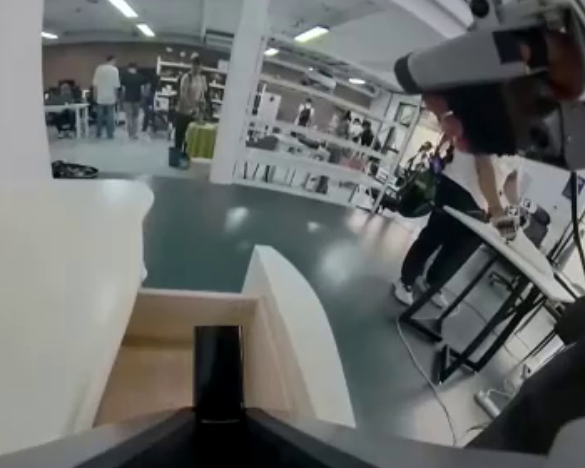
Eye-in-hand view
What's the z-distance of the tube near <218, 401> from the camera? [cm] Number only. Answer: 8.3
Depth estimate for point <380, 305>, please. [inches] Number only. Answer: 69.2
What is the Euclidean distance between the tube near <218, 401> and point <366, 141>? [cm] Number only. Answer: 382.8
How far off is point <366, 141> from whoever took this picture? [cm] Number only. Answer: 351.8
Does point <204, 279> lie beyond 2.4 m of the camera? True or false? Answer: false
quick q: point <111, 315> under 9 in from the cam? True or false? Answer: true
